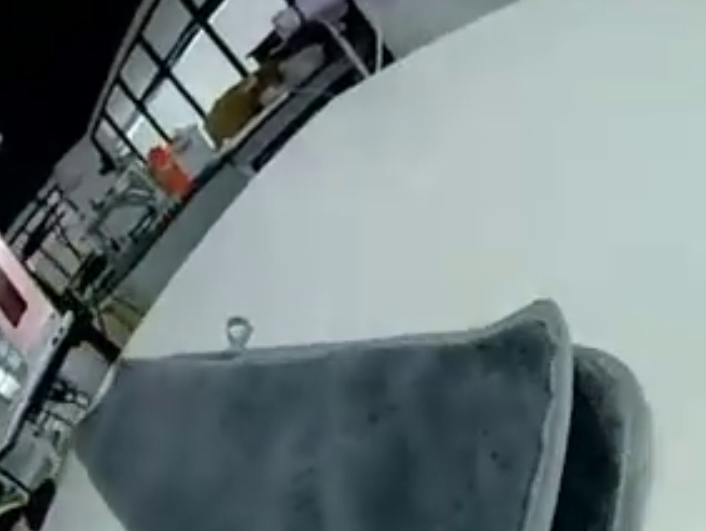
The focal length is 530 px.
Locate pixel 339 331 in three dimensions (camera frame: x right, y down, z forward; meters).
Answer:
(-0.009, 0.042, 0.337)

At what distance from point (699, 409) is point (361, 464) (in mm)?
133

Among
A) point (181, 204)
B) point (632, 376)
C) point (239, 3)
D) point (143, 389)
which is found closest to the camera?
point (632, 376)

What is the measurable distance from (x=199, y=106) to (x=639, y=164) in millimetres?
5302

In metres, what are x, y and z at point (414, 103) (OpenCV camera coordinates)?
(0.068, -0.205, 0.648)

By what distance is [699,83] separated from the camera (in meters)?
0.26

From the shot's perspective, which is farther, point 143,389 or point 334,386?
point 143,389

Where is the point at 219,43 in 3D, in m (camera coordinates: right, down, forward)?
(-1.297, -1.912, 4.283)

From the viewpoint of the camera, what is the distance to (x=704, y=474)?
0.378ft

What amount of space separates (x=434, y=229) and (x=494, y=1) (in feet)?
8.07

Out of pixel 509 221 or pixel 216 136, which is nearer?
pixel 509 221

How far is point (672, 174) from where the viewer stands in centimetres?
21.7

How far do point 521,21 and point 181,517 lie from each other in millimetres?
694

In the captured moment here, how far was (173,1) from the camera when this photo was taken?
4.17 m

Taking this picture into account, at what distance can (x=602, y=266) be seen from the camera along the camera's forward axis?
0.21m

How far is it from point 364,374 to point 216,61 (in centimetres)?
480.6

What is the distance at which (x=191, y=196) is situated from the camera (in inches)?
90.65

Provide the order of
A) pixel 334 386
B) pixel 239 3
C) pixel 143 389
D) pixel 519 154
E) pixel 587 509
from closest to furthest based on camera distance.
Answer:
pixel 587 509
pixel 334 386
pixel 519 154
pixel 143 389
pixel 239 3

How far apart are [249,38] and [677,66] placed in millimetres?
4329

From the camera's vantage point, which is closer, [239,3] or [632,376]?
[632,376]

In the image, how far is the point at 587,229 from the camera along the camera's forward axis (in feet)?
0.77

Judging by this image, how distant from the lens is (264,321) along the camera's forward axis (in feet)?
1.49

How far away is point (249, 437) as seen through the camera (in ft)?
0.97
